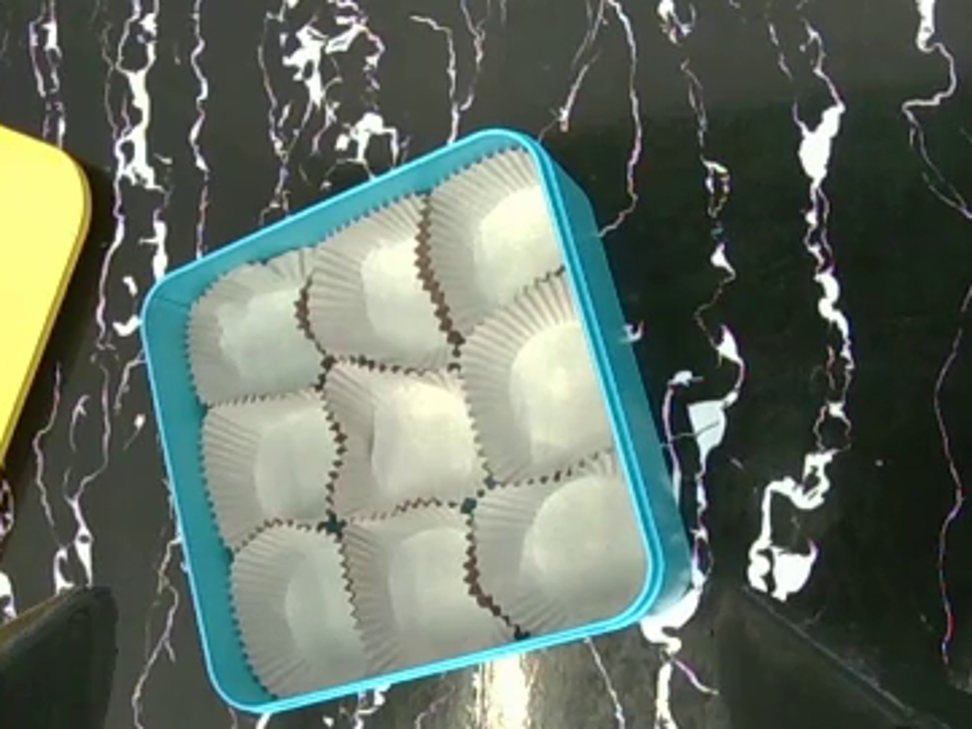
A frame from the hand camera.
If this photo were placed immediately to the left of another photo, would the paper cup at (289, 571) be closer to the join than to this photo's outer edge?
no
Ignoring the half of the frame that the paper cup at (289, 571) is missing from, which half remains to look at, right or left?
left
